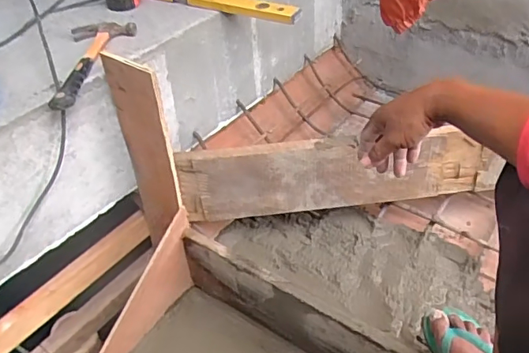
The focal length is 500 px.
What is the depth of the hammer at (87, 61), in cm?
95.5
